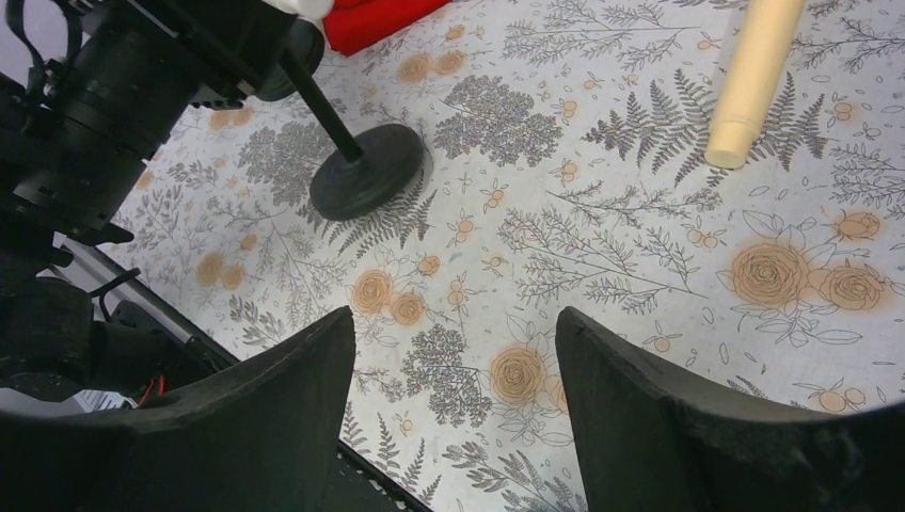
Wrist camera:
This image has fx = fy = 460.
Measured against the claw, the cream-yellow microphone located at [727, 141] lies right.
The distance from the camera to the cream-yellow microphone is 295 mm.
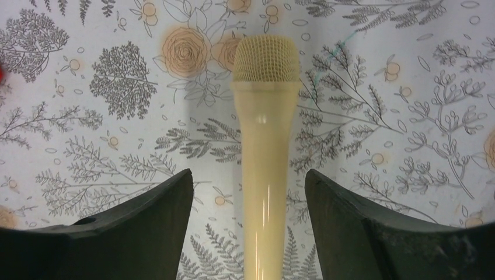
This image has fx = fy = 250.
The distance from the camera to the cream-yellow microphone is 152 mm.
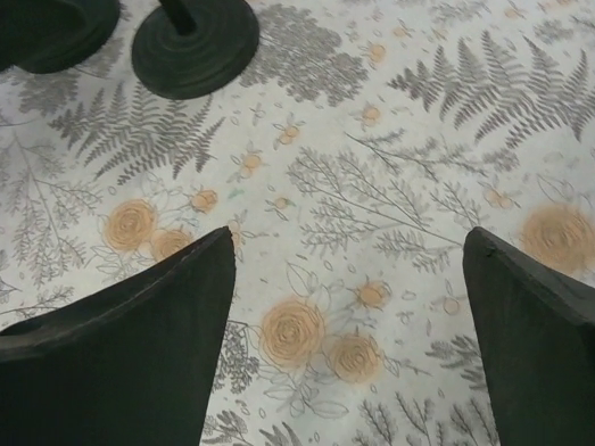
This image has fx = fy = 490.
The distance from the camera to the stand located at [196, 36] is 396 mm.
